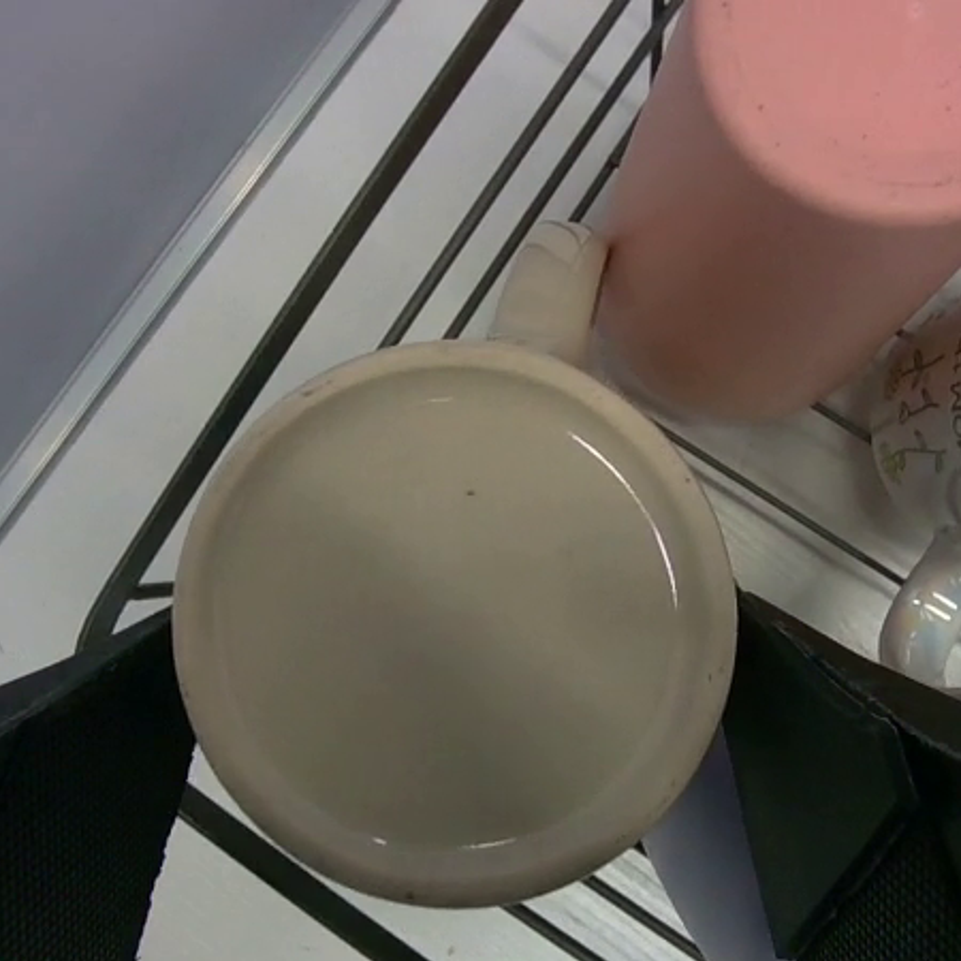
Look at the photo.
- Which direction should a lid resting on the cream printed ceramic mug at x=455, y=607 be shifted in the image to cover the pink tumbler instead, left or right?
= right
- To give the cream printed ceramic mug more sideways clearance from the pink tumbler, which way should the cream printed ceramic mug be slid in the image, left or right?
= left
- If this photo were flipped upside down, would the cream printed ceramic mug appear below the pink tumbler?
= no
